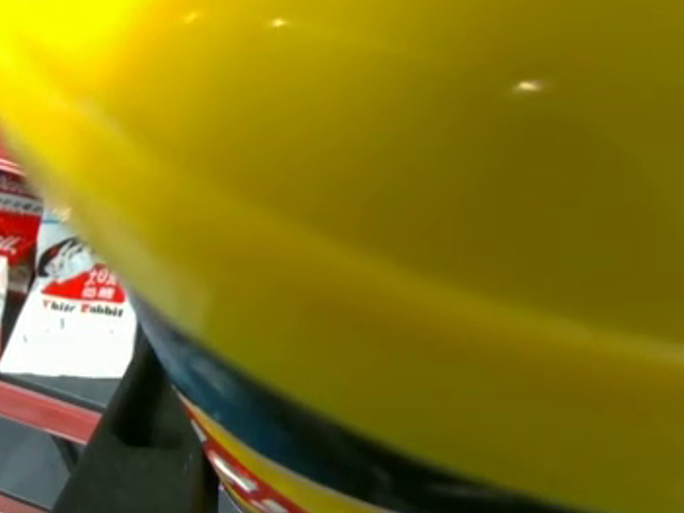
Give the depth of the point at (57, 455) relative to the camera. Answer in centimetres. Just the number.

93

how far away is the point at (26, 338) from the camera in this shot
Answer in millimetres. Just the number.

599

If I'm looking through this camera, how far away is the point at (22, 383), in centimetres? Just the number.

59

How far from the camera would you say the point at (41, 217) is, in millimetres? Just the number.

659

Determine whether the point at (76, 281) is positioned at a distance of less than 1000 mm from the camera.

Yes.

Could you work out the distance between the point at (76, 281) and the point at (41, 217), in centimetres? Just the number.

10

